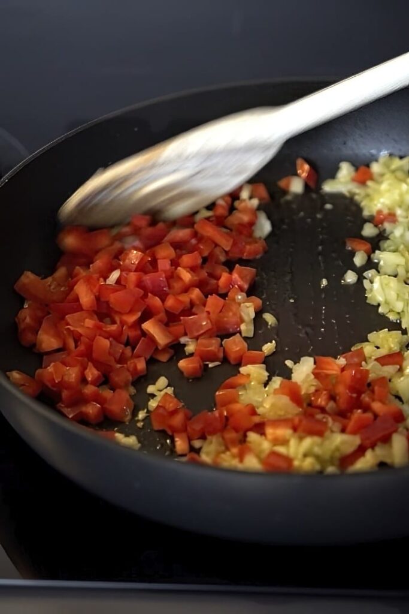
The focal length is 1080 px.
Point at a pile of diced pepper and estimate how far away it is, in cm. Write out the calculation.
Pixel: (138, 305)
Opposite edges: (14, 382), (267, 200)
Size in the image = √((267 − 14)² + (382 − 200)²) = 312 px
Actual size ≈ 15.4 cm
Depth = focal length × actual size / size in the image = 1080 × 15.4 / 312 = 53.3 cm
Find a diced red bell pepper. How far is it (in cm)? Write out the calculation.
Pixel: (44, 286)
Opposite edges: (14, 288), (67, 286)
Size in the image = √((67 − 14)² + (288 − 286)²) = 53 px
Actual size ≈ 2.6 cm
Depth = focal length × actual size / size in the image = 1080 × 2.6 / 53 = 53.0 cm
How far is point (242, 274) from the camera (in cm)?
54.8
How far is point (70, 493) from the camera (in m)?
0.46
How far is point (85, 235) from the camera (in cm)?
56.6
